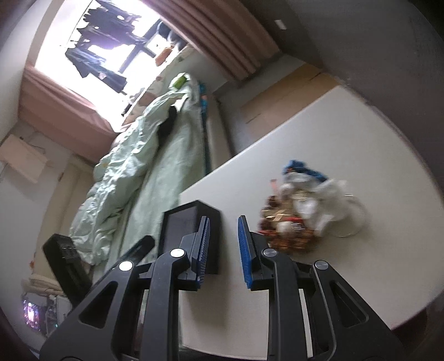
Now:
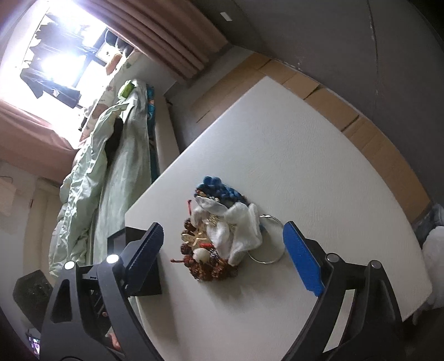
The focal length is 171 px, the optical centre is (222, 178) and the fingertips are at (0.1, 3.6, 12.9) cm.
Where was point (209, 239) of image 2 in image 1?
[296, 213]
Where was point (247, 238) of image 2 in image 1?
[334, 211]
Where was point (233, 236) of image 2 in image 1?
[320, 209]
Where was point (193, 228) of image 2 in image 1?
[276, 204]
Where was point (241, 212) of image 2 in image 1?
[332, 187]
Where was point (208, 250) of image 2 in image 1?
[291, 224]
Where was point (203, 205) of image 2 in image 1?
[298, 180]
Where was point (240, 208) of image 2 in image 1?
[332, 184]
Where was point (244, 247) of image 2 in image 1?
[331, 218]
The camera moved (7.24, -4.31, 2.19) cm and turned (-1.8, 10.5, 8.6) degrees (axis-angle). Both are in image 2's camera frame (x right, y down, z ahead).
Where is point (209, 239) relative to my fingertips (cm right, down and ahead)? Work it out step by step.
Same point in image 1: (296, 213)
Lens distortion: too large to triangulate
Depth ≈ 19.3 cm
Right of the camera ≈ -1.6 cm
Down from the camera ≈ 7.3 cm
Offset = (right, down, depth) − fingertips = (-1.6, 7.3, 19.3) − (0.1, 3.6, 12.9) = (-1.7, 3.7, 6.4) cm
Would the fingertips close on that exact spot? no
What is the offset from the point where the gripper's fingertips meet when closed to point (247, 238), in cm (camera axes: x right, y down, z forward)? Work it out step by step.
Same point in image 1: (334, 211)
Lens distortion: too large to triangulate
Depth ≈ 15.6 cm
Right of the camera ≈ 2.3 cm
Down from the camera ≈ 5.8 cm
Offset = (right, down, depth) − fingertips = (2.3, 5.8, 15.6) − (0.1, 3.6, 12.9) = (2.2, 2.2, 2.7) cm
Would the fingertips close on that exact spot? no
